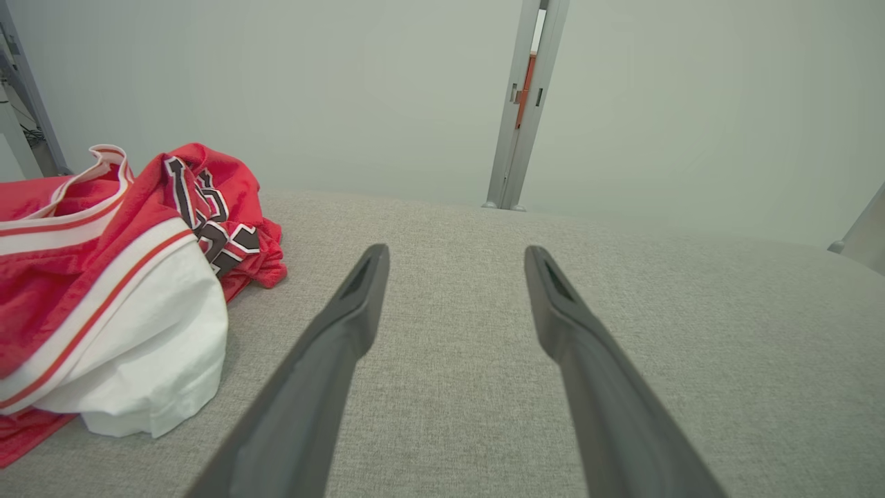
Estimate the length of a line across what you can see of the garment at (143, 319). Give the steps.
Physical size ≈ 15.1 cm
Edge pixels: (143, 171), (143, 431)
Apparent size = 431 − 171 = 260 px
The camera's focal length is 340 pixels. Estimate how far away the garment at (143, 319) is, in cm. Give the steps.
Depth = focal length × physical size / apparent size = 340 × 15.1 / 260 = 19.7 cm
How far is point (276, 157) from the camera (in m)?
0.74
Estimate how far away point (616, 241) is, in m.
0.42
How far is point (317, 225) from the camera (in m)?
0.37
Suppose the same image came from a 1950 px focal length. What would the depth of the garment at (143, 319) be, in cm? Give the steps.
Depth = focal length × physical size / apparent size = 1950 × 15.1 / 260 = 113.2 cm
